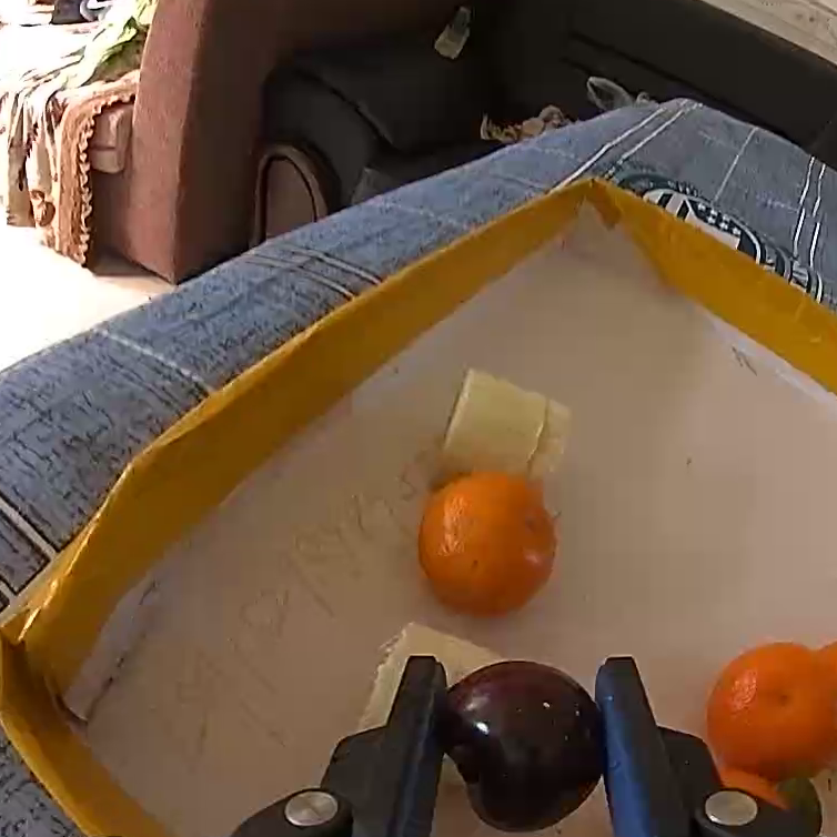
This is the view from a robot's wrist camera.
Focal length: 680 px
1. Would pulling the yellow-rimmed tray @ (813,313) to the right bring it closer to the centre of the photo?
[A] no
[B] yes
A
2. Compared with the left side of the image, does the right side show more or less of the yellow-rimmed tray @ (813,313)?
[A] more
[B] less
A
